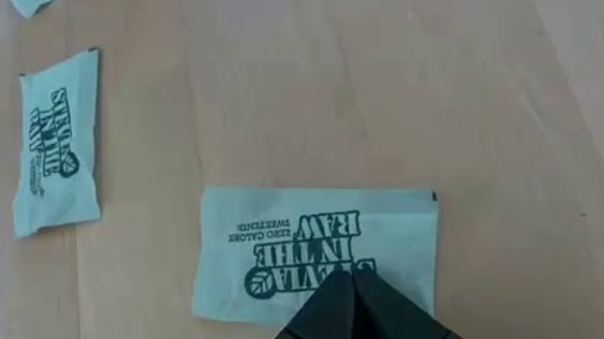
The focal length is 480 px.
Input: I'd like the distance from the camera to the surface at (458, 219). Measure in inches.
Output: 4.3 inches
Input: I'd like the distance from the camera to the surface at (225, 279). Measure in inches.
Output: 4.9 inches
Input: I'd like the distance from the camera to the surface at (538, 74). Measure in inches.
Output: 4.4 inches
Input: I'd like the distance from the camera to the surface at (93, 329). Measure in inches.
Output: 5.2 inches
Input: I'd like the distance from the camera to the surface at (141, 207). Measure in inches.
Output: 5.4 inches
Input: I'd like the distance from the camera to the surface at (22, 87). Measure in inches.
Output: 6.6 inches
